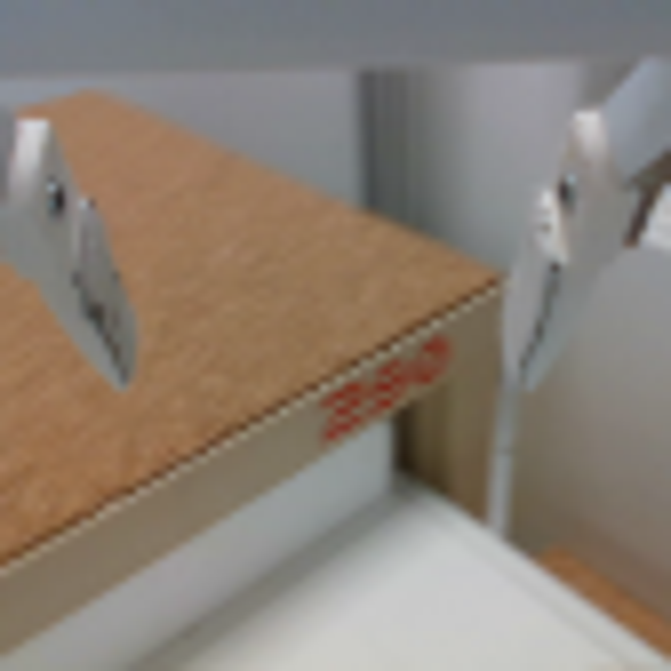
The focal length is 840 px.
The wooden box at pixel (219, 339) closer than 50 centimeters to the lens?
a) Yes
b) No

a)

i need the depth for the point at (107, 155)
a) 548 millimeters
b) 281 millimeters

a)

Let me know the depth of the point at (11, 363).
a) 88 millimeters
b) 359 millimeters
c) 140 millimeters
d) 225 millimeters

b)

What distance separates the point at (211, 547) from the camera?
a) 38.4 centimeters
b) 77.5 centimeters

a)

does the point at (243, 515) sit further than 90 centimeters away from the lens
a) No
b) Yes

a)

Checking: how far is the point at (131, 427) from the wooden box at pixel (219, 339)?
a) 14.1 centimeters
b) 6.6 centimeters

b)

